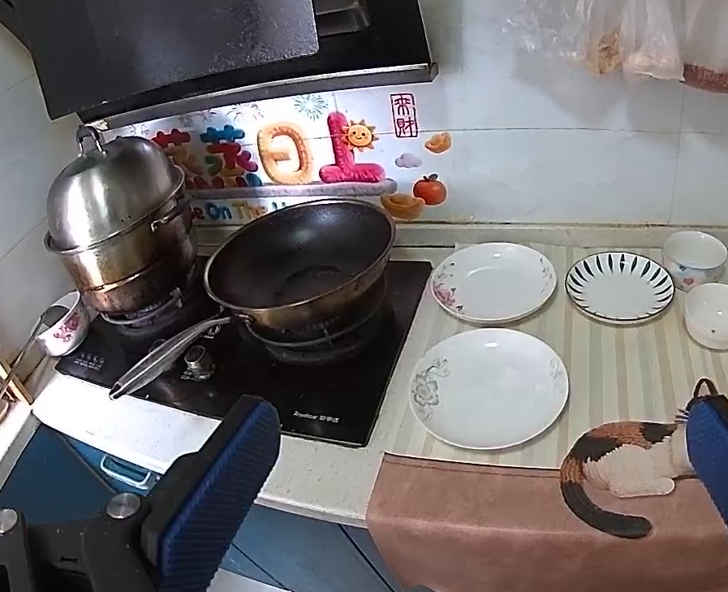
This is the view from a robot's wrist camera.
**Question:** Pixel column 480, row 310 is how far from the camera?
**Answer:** Roughly 781 millimetres from the viewpoint.

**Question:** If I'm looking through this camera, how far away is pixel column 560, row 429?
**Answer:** Pixel column 560, row 429 sits about 572 millimetres away.

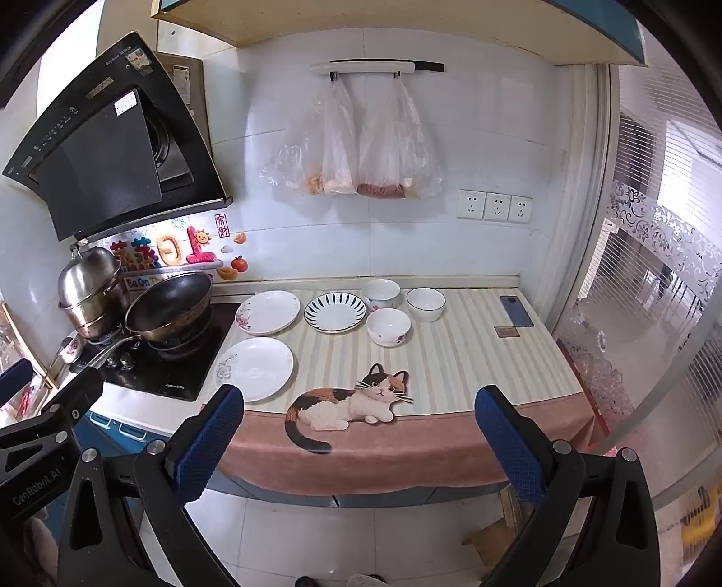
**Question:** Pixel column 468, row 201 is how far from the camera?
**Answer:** Roughly 739 millimetres from the viewpoint.

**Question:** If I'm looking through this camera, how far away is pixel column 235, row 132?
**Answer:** Pixel column 235, row 132 sits about 615 millimetres away.

